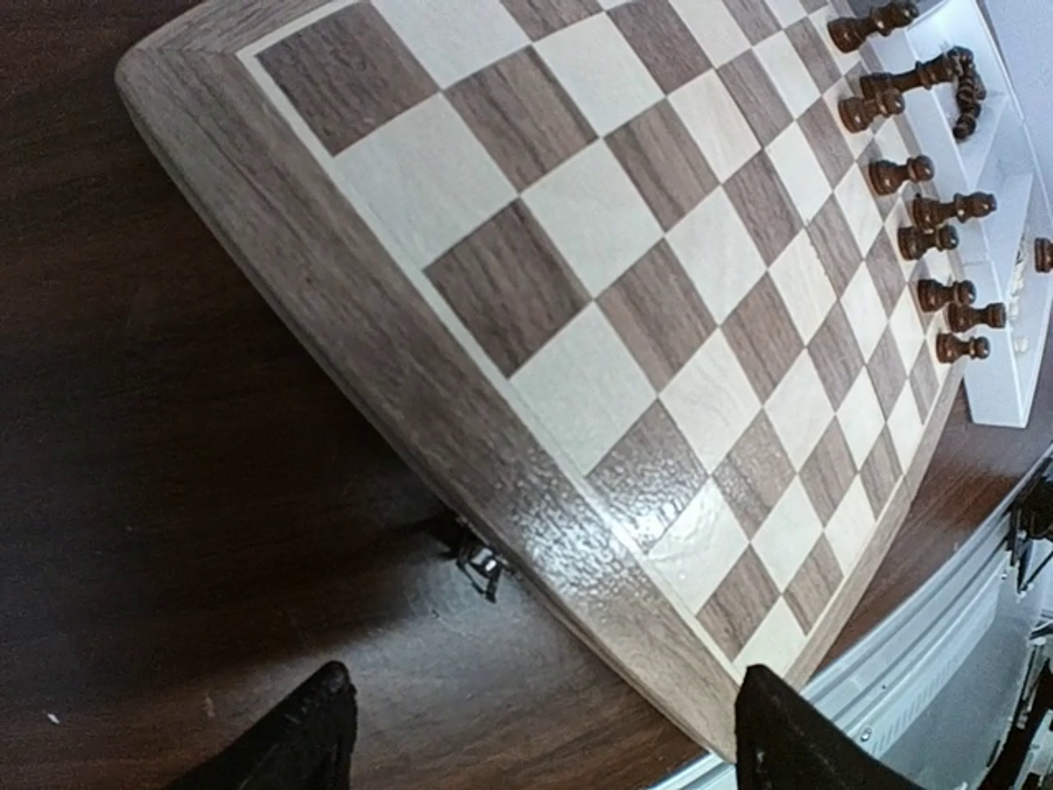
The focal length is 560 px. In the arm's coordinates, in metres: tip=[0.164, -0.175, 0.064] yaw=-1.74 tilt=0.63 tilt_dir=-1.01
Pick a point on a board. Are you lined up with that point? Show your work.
Board: at (576, 237)
Where the gripper would land if lowered vertically: (446, 603)
Gap right in the image ~ 0.023 m
Gap up in the image ~ 0.094 m
Image right, in the arm's axes = (cos(yaw), sin(yaw)) = (cos(-1.74), sin(-1.74)) = (-0.168, -0.986)
Image up, in the arm's axes = (-sin(yaw), cos(yaw)) = (0.986, -0.168)
Move = gap right * image right + gap up * image up = 0.023 * (-0.168, -0.986) + 0.094 * (0.986, -0.168) = (0.089, -0.038) m
Goal = tip + move = (0.164, -0.175) + (0.089, -0.038) = (0.253, -0.213) m
Length of the move = sqrt(0.089**2 + (-0.038)**2) = 0.097 m
Lined up (within 0.02 m)? 0.097 >= 0.02, so no
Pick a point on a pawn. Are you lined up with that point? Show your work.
Pawn: at (951, 346)
Where the gripper would land if lowered vertically: (446, 603)
Gap right in the image ~ 0.237 m
Gap up in the image ~ 0.084 m
Image right, in the arm's axes = (cos(yaw), sin(yaw)) = (cos(-1.74), sin(-1.74)) = (-0.168, -0.986)
Image up, in the arm's axes = (-sin(yaw), cos(yaw)) = (0.986, -0.168)
Move = gap right * image right + gap up * image up = 0.237 * (-0.168, -0.986) + 0.084 * (0.986, -0.168) = (0.043, -0.248) m
Goal = tip + move = (0.164, -0.175) + (0.043, -0.248) = (0.207, -0.423) m
Length of the move = sqrt(0.043**2 + (-0.248)**2) = 0.252 m
Lined up (within 0.02 m)? 0.252 >= 0.02, so no
